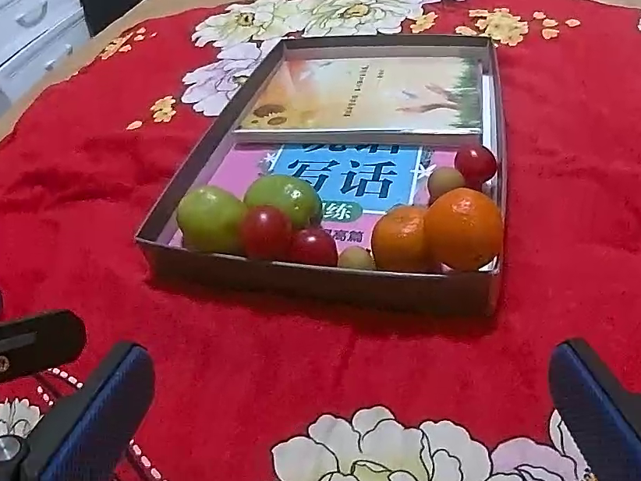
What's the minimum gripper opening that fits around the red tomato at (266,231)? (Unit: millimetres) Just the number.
30
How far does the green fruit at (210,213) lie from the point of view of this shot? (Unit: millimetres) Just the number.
267
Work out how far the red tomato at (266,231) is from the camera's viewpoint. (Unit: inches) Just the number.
10.2
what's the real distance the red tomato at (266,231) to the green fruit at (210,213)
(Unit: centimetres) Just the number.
3.7
